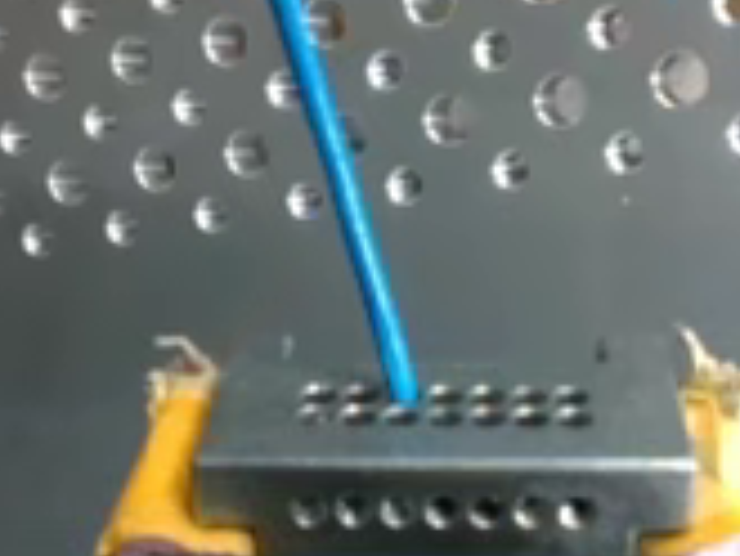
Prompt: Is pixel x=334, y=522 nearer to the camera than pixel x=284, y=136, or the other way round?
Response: Pixel x=334, y=522.

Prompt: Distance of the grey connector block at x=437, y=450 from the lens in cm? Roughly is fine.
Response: 11 cm.

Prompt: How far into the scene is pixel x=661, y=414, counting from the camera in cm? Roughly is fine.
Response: 11 cm.

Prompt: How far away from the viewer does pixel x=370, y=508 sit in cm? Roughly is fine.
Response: 11 cm.

